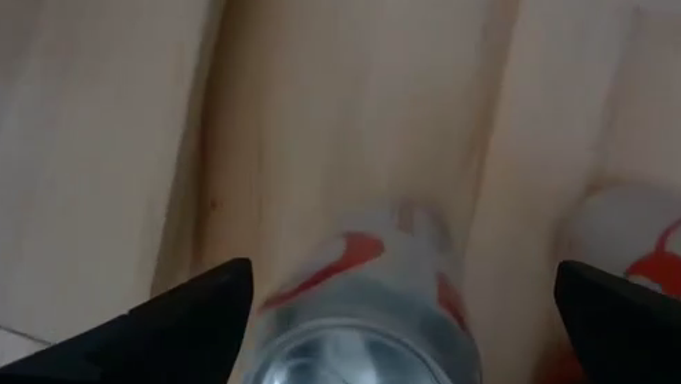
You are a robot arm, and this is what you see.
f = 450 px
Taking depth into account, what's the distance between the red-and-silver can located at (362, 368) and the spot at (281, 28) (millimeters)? Around 164 mm
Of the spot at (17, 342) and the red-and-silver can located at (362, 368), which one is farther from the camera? The spot at (17, 342)
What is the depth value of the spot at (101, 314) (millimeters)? Around 202 mm
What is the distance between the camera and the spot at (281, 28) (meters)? Around 0.212 m
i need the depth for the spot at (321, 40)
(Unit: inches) Around 8.3 in
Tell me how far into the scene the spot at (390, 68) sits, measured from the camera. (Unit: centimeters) Around 20.7 cm
